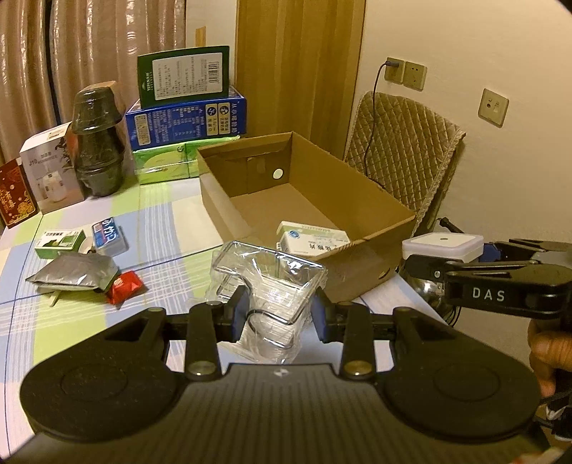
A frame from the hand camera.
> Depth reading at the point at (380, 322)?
9 cm
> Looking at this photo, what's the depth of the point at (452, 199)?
71 cm
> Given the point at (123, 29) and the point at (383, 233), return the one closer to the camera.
The point at (383, 233)
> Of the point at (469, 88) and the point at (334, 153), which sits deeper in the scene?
The point at (334, 153)
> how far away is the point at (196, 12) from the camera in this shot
85 cm
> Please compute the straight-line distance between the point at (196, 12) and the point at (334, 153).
90 cm
